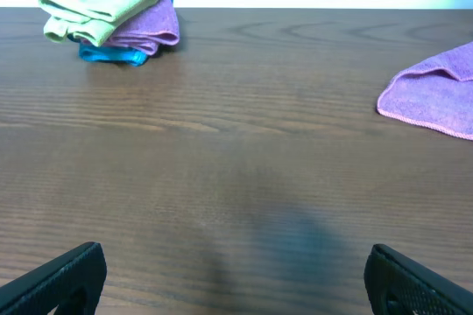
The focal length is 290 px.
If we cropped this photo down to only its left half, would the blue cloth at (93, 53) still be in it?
yes
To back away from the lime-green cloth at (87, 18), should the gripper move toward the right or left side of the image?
right
